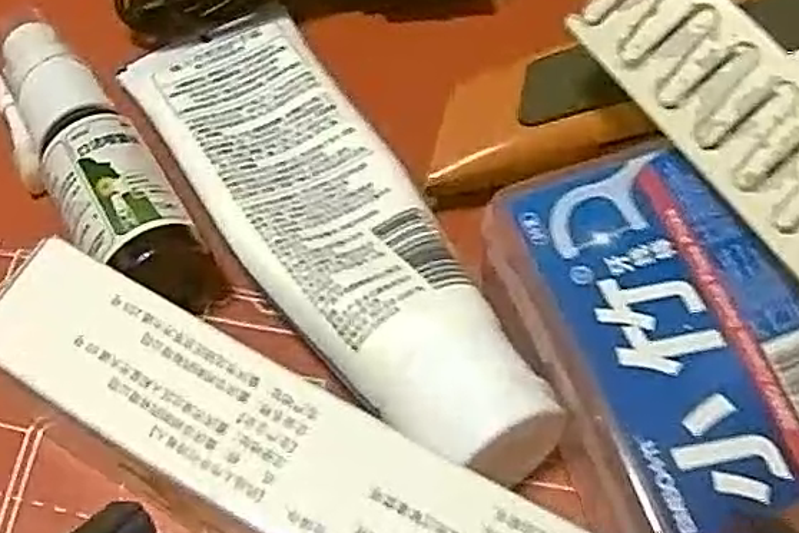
Q: Which one is closer to the lens, the long white printed carton or the white tube, in this image?
A: the long white printed carton
Q: gripper aperture needed for the white tube?
A: 3.9 centimeters
Q: What is the direct line distance between the long white printed carton at (322,482) and the white tube at (322,225)?
A: 6.8 centimeters
